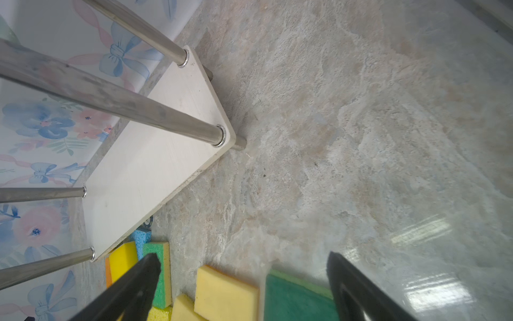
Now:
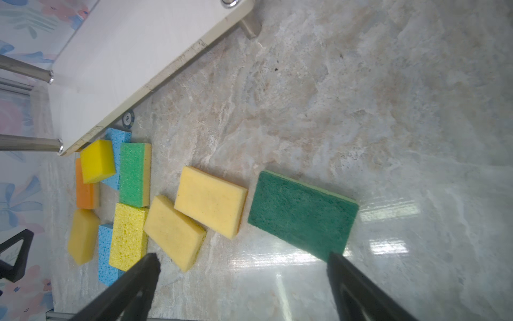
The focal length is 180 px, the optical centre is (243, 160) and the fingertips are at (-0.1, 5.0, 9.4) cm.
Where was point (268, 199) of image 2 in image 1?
[278, 304]
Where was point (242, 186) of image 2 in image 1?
[253, 285]
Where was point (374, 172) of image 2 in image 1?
[371, 272]
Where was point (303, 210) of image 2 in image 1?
[312, 317]
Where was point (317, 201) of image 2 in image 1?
[323, 308]
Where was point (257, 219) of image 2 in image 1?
out of view
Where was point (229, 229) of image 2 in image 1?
out of view
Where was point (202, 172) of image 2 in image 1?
[215, 272]
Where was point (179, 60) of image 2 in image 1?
[184, 183]
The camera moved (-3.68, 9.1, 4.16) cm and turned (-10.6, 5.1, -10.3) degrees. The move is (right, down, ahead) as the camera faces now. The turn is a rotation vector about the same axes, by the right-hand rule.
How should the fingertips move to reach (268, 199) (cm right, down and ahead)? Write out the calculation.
Same point in image 1: (278, 304)
Lens distortion: small, but non-square pixels can throw off triangulation
Depth by eye ≈ 23.5 cm
Right of the camera ≈ 3.4 cm
Down from the camera ≈ 4.8 cm
Offset = (right, down, depth) - fingertips = (3.4, 4.8, 23.5) - (-0.1, 5.0, 9.4) = (3.5, -0.2, 14.1) cm
If I closed now, would that point be between the fingertips? no
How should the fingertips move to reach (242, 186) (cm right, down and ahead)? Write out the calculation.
Same point in image 1: (253, 285)
Lens distortion: small, but non-square pixels can throw off triangulation
Depth by eye ≈ 27.2 cm
Right of the camera ≈ -0.1 cm
Down from the camera ≈ 3.6 cm
Offset = (right, down, depth) - fingertips = (-0.1, 3.6, 27.2) - (-0.1, 5.0, 9.4) = (0.0, -1.4, 17.8) cm
If I closed now, would that point be between the fingertips? no
